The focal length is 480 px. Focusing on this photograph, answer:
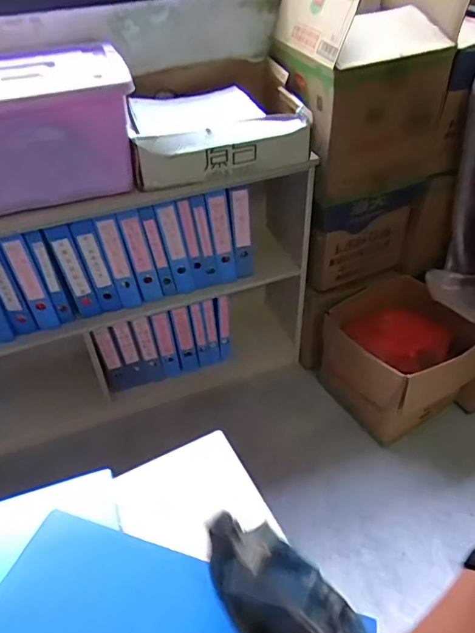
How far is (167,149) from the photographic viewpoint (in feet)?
3.592

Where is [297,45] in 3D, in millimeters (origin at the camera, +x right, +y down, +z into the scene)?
(145, -654, 1165)

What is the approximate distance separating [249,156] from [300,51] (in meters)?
0.286

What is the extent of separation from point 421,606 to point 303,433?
646 mm

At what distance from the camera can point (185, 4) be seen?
1114mm

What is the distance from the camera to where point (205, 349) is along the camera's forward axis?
63.36 inches

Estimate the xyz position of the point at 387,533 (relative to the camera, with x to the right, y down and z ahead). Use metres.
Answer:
(0.412, 0.596, 1.327)

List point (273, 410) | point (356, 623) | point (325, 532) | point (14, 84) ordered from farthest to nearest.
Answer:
point (273, 410) > point (325, 532) > point (14, 84) > point (356, 623)

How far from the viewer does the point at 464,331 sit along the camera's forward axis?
1.405m

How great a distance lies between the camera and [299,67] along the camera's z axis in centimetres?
117.6

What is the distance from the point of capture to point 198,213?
1262 mm

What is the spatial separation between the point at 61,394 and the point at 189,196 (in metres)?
0.775

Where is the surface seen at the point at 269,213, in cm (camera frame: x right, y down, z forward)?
(9.2, -29.2, 136.9)

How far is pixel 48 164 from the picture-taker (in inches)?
41.30

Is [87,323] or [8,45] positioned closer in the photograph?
[8,45]

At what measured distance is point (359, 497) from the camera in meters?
1.379

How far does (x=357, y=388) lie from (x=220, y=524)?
111.2 centimetres

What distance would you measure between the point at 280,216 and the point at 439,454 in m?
0.962

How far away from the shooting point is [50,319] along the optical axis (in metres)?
1.320

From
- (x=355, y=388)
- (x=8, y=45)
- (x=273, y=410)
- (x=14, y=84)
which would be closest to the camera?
(x=14, y=84)

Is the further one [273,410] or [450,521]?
[273,410]

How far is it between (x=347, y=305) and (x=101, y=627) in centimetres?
118.4

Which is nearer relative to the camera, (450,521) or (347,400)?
(450,521)
